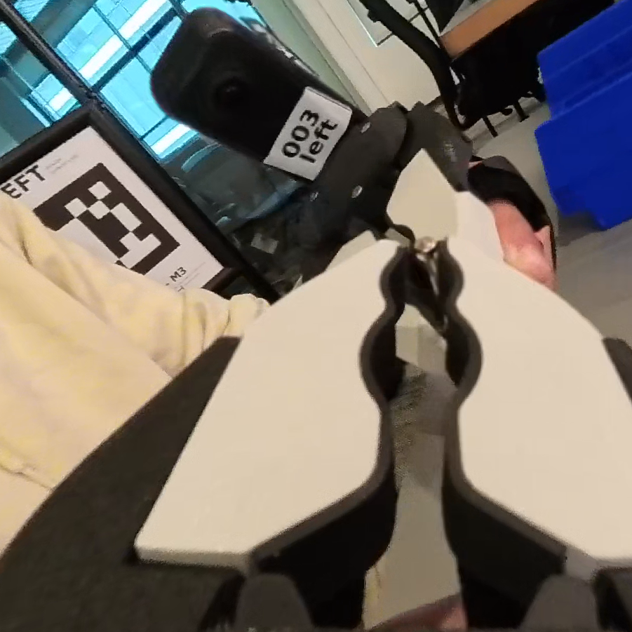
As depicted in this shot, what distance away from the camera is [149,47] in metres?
4.841

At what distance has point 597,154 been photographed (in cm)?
35.6

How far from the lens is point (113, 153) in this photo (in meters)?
0.844

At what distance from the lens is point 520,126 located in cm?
70.2

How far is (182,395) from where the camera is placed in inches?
3.51

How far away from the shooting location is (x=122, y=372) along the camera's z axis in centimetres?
45.0

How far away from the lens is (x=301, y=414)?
0.083 meters
